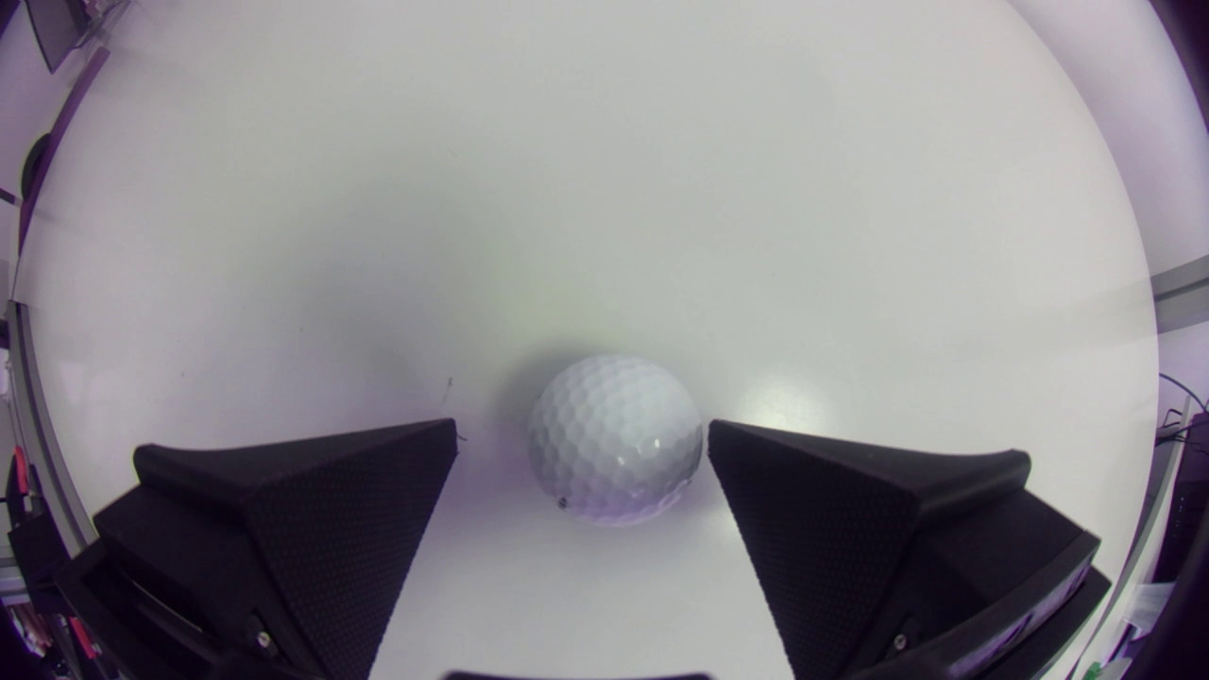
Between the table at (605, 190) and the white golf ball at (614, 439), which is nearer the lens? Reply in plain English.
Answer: Between the white golf ball at (614, 439) and the table at (605, 190), the one that comes first in depth is the white golf ball.
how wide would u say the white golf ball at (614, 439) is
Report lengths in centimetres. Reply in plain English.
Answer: The estimated width of the white golf ball at (614, 439) is 4.3 centimetres.
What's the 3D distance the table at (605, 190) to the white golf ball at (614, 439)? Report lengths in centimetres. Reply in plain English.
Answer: Measured in 3D, the distance from the table at (605, 190) to the white golf ball at (614, 439) is 8.4 centimetres.
